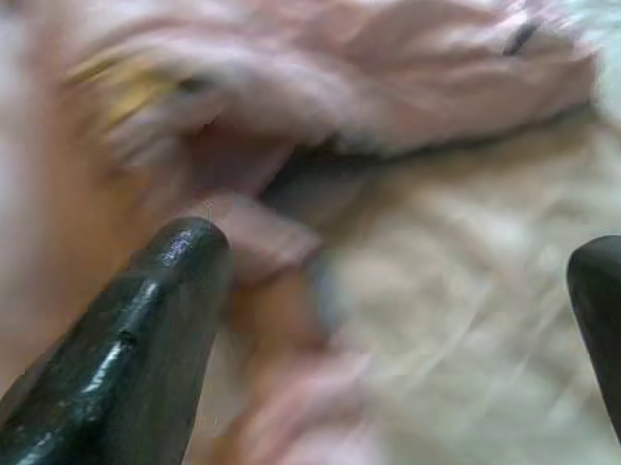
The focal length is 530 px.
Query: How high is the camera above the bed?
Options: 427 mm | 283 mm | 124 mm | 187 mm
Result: 187 mm
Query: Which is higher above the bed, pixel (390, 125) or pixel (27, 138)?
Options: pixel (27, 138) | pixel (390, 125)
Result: pixel (27, 138)
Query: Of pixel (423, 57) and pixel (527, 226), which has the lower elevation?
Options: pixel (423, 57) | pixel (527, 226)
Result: pixel (527, 226)
